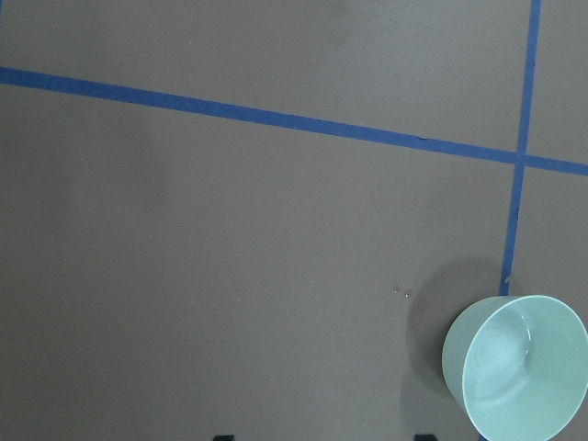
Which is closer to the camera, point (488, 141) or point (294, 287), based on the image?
point (294, 287)

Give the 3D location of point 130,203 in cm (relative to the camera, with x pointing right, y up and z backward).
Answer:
(-11.2, 1.3, -29.1)

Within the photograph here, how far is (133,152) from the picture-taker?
29.0 centimetres

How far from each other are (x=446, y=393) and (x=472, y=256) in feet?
0.387

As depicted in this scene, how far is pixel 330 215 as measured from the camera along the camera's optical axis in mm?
325

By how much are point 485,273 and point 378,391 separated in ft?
0.438

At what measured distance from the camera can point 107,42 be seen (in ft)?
0.922

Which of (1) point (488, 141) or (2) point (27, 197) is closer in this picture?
(2) point (27, 197)

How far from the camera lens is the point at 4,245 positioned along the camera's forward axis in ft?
0.901

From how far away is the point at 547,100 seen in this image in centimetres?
36.5

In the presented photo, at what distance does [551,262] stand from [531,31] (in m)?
0.199

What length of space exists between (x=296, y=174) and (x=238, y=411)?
7.17 inches

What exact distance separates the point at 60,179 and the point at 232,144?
0.381ft

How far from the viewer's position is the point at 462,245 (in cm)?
35.5

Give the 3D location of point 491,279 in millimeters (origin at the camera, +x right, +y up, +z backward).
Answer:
(169, -49, -363)

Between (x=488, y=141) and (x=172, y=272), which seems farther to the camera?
(x=488, y=141)

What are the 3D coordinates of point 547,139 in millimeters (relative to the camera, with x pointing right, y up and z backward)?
(219, 72, -367)

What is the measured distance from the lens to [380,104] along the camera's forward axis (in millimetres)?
329

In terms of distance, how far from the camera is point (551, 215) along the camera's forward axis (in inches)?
14.71

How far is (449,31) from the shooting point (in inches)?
13.35

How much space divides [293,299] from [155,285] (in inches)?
3.95
